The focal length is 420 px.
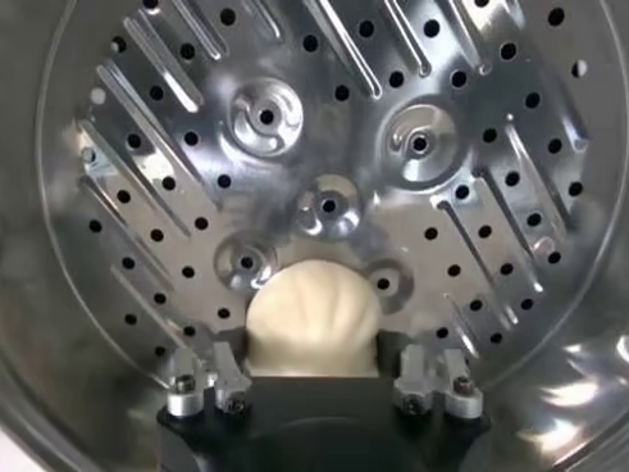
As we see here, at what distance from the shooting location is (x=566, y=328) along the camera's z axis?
0.226 m

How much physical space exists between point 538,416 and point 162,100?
0.234 metres

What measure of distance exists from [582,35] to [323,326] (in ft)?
0.579

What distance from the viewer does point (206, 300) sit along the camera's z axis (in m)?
0.223

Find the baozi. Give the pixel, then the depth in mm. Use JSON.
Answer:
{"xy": [315, 317], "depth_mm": 221}

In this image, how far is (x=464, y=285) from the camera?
0.733ft

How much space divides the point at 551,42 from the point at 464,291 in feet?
0.399

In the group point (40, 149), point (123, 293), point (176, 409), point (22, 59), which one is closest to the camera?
point (176, 409)

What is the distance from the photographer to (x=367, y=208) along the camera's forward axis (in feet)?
0.685

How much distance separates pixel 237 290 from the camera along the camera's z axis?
0.727 feet

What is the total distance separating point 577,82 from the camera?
7.62 inches

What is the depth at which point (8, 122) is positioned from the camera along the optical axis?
0.167 meters

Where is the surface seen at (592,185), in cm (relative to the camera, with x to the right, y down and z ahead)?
(13.4, -2.4, 20.9)

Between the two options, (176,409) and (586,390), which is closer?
(176,409)

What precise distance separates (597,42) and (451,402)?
0.164 metres

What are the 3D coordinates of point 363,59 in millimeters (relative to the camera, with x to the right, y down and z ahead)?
(21, -78, 187)

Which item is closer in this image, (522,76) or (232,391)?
(232,391)

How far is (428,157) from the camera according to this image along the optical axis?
202 mm
